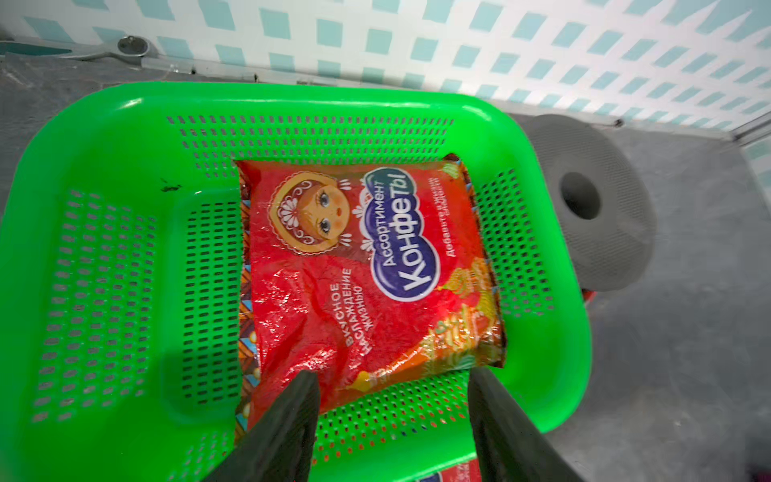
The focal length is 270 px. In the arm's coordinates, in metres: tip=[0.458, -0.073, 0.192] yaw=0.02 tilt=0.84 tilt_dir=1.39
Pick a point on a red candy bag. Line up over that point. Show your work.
Red candy bag: at (376, 305)
Where the gripper would land: (353, 360)
Offset right in the image: about 0.018 m
Offset up in the image: about 0.041 m
Image right, in the arm's axes = (cos(yaw), sin(yaw)) = (cos(0.02), sin(0.02)) = (1.000, 0.020)
Image up, in the arm's axes = (-sin(yaw), cos(yaw)) = (-0.020, 1.000)
Move = offset right * image right + offset up * image up = 0.018 * (1.000, 0.020) + 0.041 * (-0.020, 1.000) = (0.017, 0.041) m
Target = tip + move = (0.458, -0.073) + (0.017, 0.041) = (0.475, -0.032) m
Length of the move = sqrt(0.017^2 + 0.041^2) = 0.044 m
Already lined up (within 0.02 m)? 0.044 >= 0.02, so no
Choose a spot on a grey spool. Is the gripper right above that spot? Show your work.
Grey spool: at (600, 199)
Where the gripper would land: (353, 360)
Offset right in the image: about 0.271 m
Offset up in the image: about 0.152 m
Image right, in the arm's axes = (cos(yaw), sin(yaw)) = (cos(0.02), sin(0.02)) = (1.000, 0.020)
Image up, in the arm's axes = (-sin(yaw), cos(yaw)) = (-0.020, 1.000)
Move = offset right * image right + offset up * image up = 0.271 * (1.000, 0.020) + 0.152 * (-0.020, 1.000) = (0.268, 0.157) m
Target = tip + move = (0.458, -0.073) + (0.268, 0.157) = (0.726, 0.084) m
Length of the move = sqrt(0.268^2 + 0.157^2) = 0.311 m
Lined up (within 0.02 m)? 0.311 >= 0.02, so no
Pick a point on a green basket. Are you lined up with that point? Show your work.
Green basket: at (121, 231)
Where the gripper would land: (353, 360)
Offset right in the image: about -0.181 m
Offset up in the image: about 0.089 m
Image right, in the arm's axes = (cos(yaw), sin(yaw)) = (cos(0.02), sin(0.02)) = (1.000, 0.020)
Image up, in the arm's axes = (-sin(yaw), cos(yaw)) = (-0.020, 1.000)
Move = offset right * image right + offset up * image up = -0.181 * (1.000, 0.020) + 0.089 * (-0.020, 1.000) = (-0.183, 0.085) m
Target = tip + move = (0.458, -0.073) + (-0.183, 0.085) = (0.275, 0.012) m
Length of the move = sqrt((-0.183)^2 + 0.085^2) = 0.202 m
Lined up (within 0.02 m)? 0.202 >= 0.02, so no
